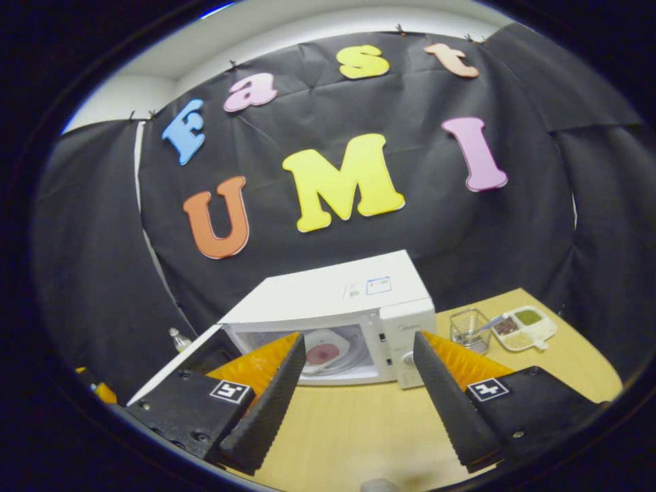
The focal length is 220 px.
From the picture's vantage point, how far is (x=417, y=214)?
0.68 meters

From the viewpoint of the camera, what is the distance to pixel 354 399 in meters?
0.37

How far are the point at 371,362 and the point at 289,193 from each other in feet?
2.12

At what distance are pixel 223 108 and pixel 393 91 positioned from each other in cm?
68.8

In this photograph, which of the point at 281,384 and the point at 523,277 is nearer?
the point at 281,384

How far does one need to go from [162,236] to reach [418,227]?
3.745 ft

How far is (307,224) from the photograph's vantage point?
0.76 meters

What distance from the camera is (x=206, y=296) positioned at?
0.88 meters

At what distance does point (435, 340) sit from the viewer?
117mm

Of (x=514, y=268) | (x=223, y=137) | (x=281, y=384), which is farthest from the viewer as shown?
(x=223, y=137)

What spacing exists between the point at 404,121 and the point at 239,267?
877 millimetres

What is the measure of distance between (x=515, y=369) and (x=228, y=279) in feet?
3.33

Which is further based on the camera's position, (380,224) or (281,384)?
(380,224)

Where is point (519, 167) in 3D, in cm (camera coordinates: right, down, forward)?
(69.7, -34.7, 52.4)

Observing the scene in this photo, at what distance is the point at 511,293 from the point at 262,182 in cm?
97.8

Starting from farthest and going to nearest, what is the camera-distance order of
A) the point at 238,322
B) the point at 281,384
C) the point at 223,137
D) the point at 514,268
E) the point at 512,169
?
the point at 223,137 > the point at 514,268 > the point at 512,169 > the point at 238,322 > the point at 281,384

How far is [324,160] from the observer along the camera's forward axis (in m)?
0.70

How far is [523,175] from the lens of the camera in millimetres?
528

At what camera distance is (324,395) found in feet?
1.31

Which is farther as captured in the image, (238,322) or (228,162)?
(228,162)

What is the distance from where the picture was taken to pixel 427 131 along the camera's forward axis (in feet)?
1.99

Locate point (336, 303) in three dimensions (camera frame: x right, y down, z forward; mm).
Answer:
(15, 120, 393)

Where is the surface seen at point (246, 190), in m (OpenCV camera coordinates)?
(-0.309, -0.232, 0.759)
